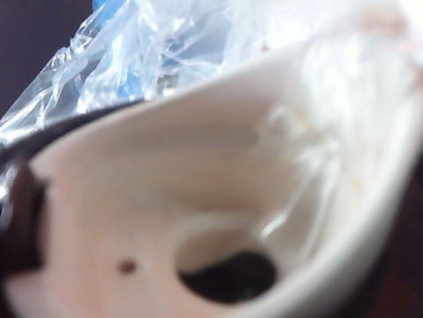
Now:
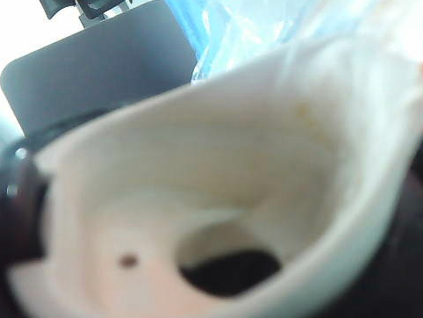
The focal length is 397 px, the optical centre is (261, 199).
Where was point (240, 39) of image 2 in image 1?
[137, 19]
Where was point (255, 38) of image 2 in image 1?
[153, 24]
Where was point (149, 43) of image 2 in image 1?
out of view
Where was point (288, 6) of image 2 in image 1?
[193, 7]
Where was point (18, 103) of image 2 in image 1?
out of view
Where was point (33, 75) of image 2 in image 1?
out of view
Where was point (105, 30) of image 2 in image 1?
out of view
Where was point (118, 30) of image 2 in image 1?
out of view
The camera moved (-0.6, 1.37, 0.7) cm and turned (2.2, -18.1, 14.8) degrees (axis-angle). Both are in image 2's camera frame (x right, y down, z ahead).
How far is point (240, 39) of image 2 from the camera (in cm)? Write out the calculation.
Match in image 1: (137, 19)
Lens distortion: small
Without the rotation = (137, 19) rotated by (-2.2, 18.1, -14.8) degrees = (229, 66)
Parallax in y = 66 - 39 = 27 px
Pixels from centre = 66 - 199 = -133 px
Depth = (focal length · move down - pixels from centre · move ahead) / parallax = (397 · 1.37 - (-133) · 0.7) / 27 = (543.89 - (-93.1)) / 27 = 636.99 / 27 = 23.6 cm
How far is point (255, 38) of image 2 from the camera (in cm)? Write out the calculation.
Match in image 1: (153, 24)
Lens distortion: small
Without the rotation = (153, 24) rotated by (-2.2, 18.1, -14.8) degrees = (244, 65)
Parallax in y = 65 - 38 = 27 px
Pixels from centre = 65 - 199 = -134 px
Depth = (focal length · move down - pixels from centre · move ahead) / parallax = (397 · 1.37 - (-134) · 0.7) / 27 = (543.89 - (-93.8)) / 27 = 637.69 / 27 = 23.6 cm
